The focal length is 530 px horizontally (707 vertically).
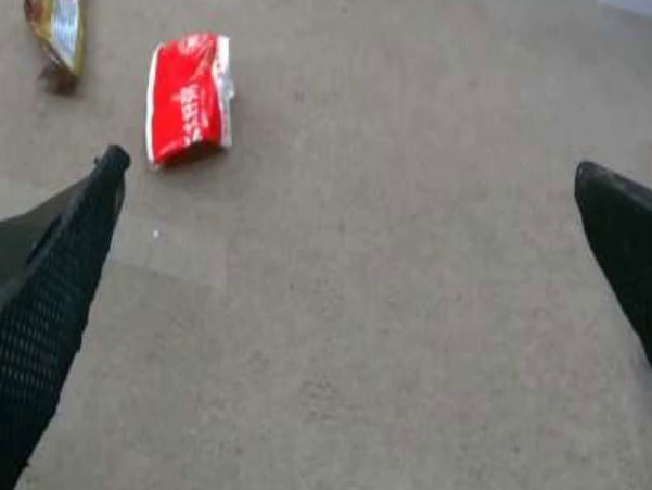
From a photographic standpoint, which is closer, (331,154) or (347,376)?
(347,376)

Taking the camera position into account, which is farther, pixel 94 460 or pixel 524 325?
pixel 524 325

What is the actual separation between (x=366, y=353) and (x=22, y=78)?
43.5cm

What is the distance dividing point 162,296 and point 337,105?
31.4cm

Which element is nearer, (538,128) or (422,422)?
(422,422)

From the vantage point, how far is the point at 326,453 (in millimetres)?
425

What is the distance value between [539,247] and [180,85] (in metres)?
0.43

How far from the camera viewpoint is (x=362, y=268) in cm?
53.7

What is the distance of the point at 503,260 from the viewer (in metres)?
0.59

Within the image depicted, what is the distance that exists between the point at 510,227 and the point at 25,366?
0.60 metres

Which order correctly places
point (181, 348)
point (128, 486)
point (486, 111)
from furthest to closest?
point (486, 111), point (181, 348), point (128, 486)

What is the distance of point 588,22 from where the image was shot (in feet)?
3.39

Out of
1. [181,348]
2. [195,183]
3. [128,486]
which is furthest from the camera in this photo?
[195,183]

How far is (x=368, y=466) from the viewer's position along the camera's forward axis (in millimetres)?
427

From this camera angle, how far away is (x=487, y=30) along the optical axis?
901mm

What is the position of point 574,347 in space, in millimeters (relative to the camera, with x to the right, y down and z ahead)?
(252, 77, 549)

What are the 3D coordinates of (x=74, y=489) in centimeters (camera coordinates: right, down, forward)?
(-17.2, 12.5, 36.7)

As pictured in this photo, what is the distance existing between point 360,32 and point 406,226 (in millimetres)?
309

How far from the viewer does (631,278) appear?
0.343 feet

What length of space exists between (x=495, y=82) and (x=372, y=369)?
1.583 feet

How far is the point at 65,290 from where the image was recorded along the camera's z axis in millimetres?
98

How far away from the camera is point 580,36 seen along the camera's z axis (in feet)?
3.23

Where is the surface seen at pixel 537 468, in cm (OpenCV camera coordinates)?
(17.8, 14.0, 46.2)
